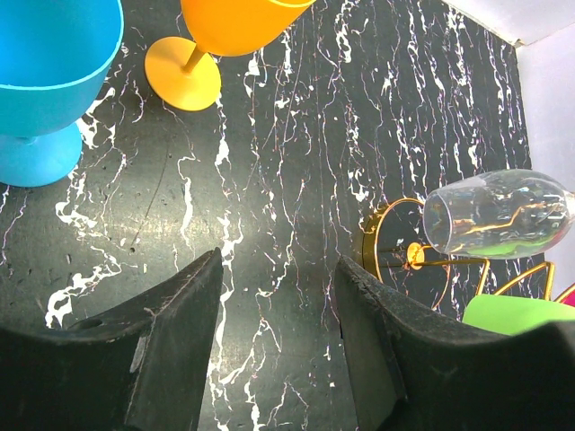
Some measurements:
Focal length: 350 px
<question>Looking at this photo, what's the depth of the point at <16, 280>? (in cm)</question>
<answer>24.8</answer>
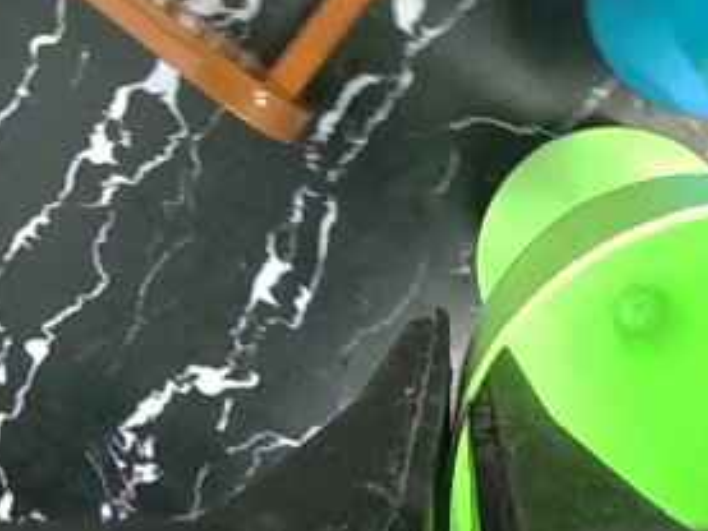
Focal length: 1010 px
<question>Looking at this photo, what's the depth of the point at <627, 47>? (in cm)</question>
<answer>27.1</answer>
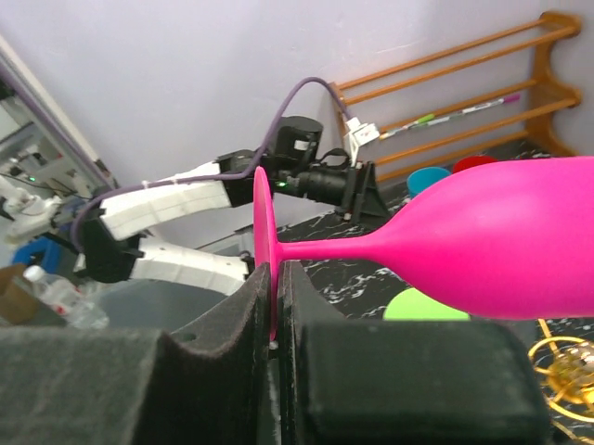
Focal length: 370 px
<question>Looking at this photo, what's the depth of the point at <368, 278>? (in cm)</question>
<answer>77.0</answer>
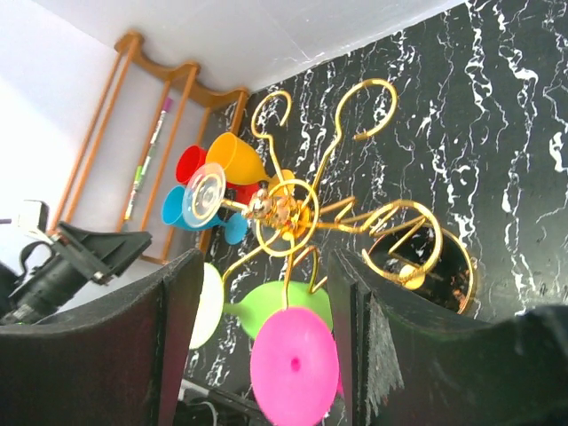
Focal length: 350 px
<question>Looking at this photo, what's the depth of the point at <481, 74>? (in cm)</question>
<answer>52.3</answer>
